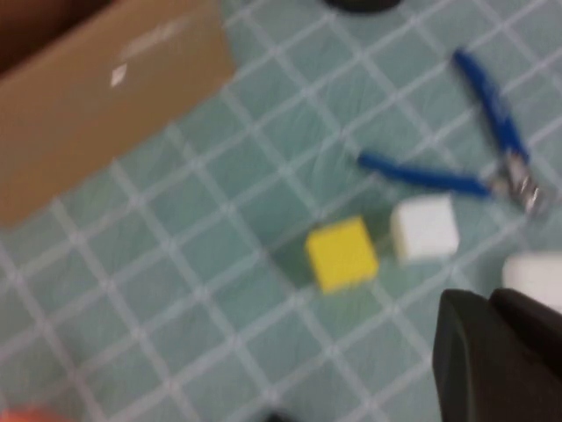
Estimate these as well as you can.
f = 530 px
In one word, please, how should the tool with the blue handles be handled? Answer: Carefully
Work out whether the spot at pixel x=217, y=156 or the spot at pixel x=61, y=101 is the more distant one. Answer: spot at pixel x=217, y=156
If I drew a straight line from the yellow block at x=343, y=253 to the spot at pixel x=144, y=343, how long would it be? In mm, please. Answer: 140
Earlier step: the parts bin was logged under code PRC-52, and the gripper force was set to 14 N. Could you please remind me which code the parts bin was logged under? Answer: The parts bin was logged under code PRC-52.
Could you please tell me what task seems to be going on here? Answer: Picking up small objects
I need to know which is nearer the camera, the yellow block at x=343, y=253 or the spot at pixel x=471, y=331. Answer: spot at pixel x=471, y=331
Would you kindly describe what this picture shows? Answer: A slightly blurry view from above shows a few small objects, including a blue-handled tool, on a grey-green surface with a grid of pale lines, with a brown box-like object at the upper left and a dark gripper part at the lower right.
